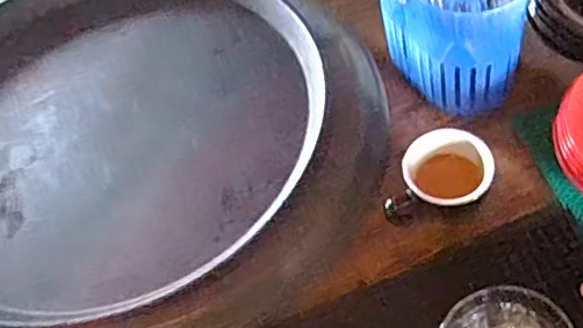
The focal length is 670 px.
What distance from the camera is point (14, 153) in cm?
58.0

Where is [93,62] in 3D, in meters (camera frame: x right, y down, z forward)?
(-0.165, -0.087, 0.630)

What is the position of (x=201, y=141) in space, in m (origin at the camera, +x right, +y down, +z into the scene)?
(-0.067, -0.016, 0.553)

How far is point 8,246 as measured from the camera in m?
0.524

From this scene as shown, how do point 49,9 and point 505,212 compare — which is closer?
point 505,212

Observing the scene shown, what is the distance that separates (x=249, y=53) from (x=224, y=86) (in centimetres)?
3.8

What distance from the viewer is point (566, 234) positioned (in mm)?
474

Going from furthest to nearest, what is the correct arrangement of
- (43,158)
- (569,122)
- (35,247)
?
(43,158), (35,247), (569,122)

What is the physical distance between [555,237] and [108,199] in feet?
1.092

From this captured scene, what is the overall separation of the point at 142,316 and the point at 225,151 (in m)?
0.138

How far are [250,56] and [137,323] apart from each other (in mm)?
239

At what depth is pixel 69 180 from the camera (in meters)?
0.550

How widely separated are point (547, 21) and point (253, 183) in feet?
0.941

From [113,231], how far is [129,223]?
1.2 cm

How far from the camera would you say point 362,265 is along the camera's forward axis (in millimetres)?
507

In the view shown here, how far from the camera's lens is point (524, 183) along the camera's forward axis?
506mm

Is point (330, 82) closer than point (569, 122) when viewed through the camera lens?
No

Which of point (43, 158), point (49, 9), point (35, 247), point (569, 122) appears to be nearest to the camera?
point (569, 122)

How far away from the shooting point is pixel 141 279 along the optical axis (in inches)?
19.39

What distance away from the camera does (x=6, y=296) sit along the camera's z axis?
49.4cm

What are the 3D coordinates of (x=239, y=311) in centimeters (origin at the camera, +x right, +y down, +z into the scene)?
(-3.5, 10.8, 49.9)

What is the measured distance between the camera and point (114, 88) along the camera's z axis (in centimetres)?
60.0

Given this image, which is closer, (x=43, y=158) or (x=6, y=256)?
(x=6, y=256)
